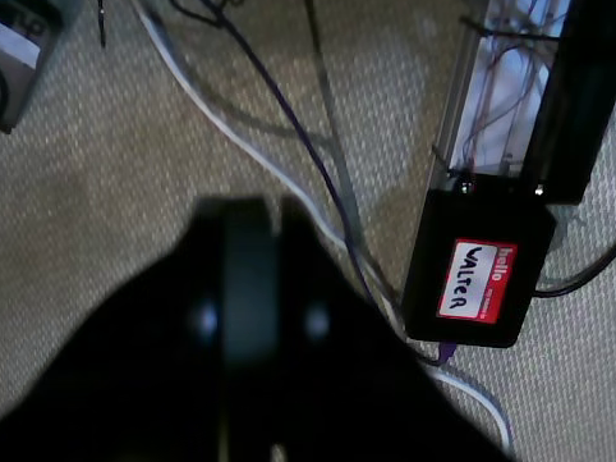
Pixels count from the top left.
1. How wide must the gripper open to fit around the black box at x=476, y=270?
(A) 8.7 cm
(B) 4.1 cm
A
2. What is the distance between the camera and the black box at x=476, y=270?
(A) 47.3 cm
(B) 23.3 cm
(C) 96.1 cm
A
